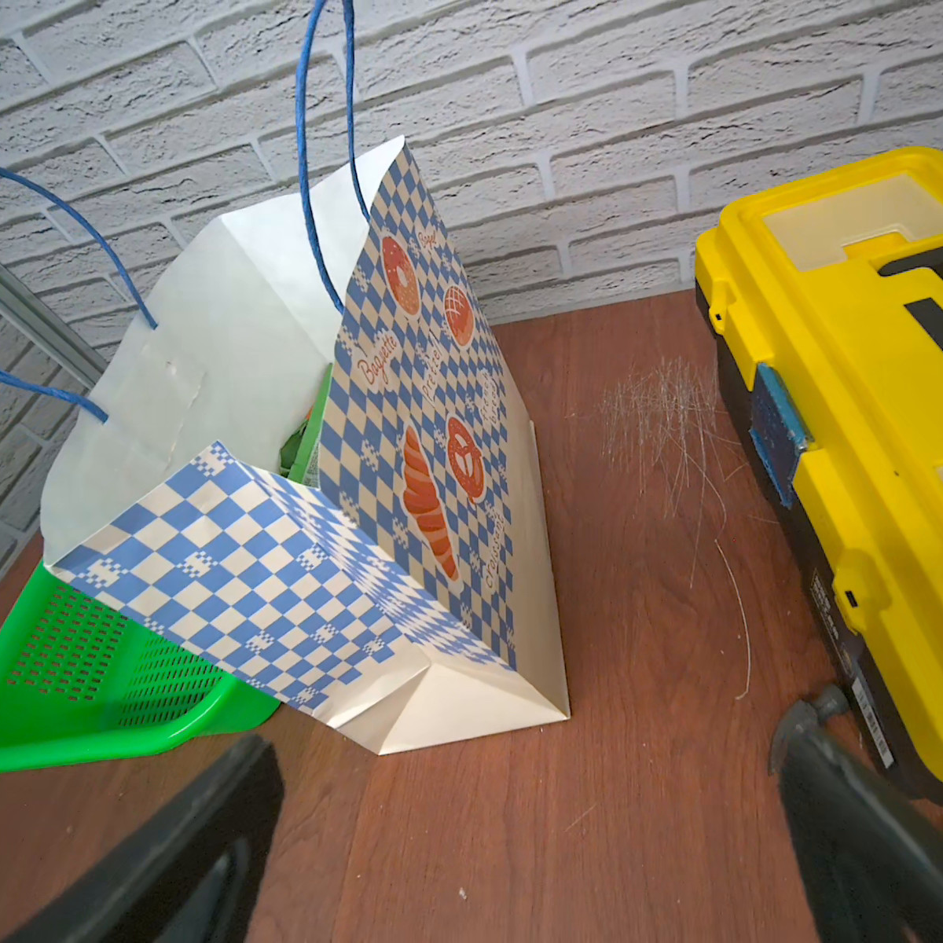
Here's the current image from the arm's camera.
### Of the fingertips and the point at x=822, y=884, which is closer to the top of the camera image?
the fingertips

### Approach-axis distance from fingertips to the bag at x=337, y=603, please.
about 15.5 centimetres

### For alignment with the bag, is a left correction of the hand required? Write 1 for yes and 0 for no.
1

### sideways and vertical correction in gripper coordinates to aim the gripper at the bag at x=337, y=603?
left by 10.7 centimetres, down by 9.7 centimetres

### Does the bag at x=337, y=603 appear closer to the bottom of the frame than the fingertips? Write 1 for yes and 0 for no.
0

